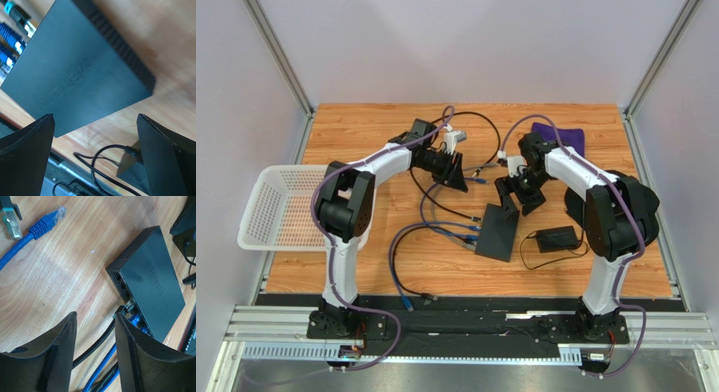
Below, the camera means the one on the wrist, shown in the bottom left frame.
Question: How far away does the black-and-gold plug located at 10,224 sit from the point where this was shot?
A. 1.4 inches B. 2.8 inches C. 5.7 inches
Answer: C

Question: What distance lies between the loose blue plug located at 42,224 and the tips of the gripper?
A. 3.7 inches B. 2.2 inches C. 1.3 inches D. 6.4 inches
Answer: A

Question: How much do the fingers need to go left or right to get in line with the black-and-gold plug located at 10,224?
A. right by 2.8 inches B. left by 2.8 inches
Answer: B

